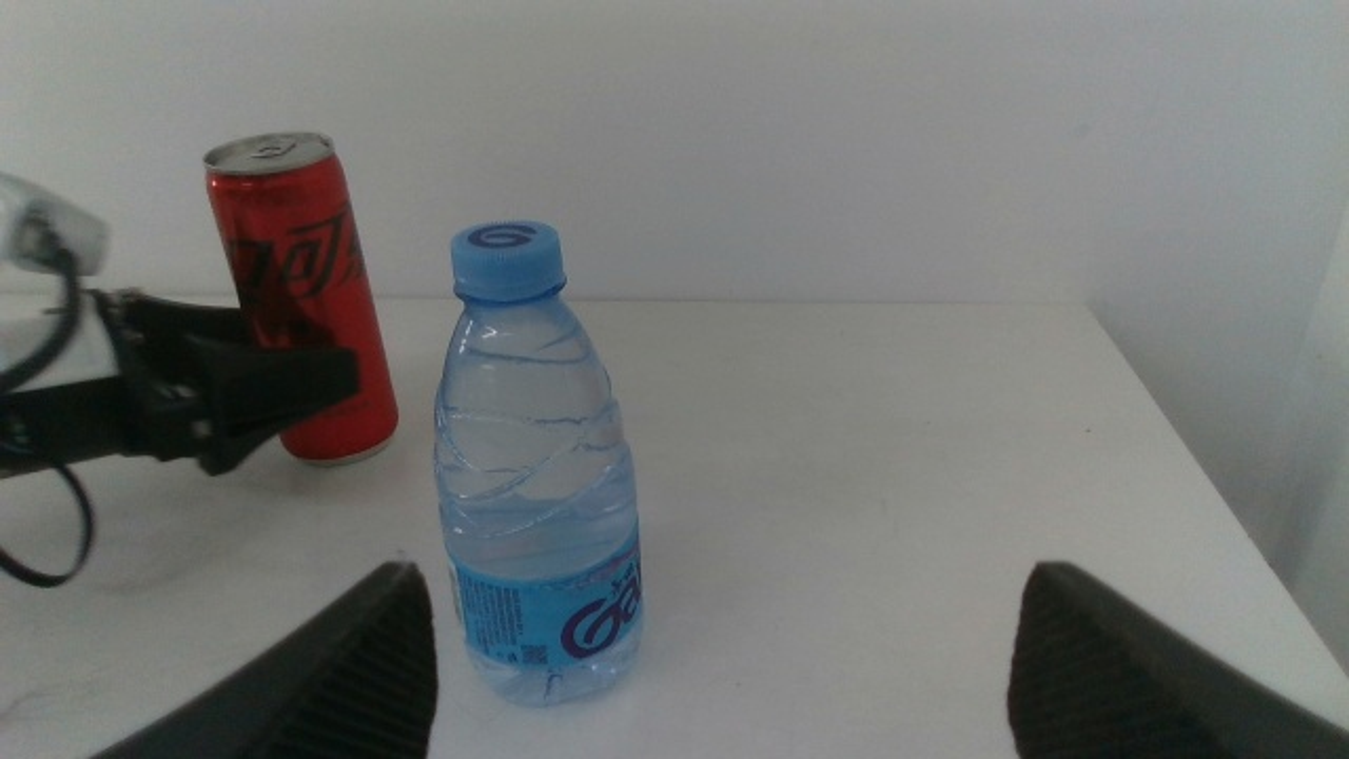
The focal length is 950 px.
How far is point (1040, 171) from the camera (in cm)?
59.3
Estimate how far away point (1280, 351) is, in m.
0.641
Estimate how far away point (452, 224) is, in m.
0.634
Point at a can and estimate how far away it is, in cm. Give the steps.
Position in the image: (306, 298)
Edge pixels: (264, 136), (345, 459)
Span in pixels = √((345 − 264)² + (459 − 136)²) = 333 px
Real span ≈ 15.6 cm
Distance from the camera = focal length × real span ÷ span in pixels = 950 × 15.6 ÷ 333 = 44.5 cm
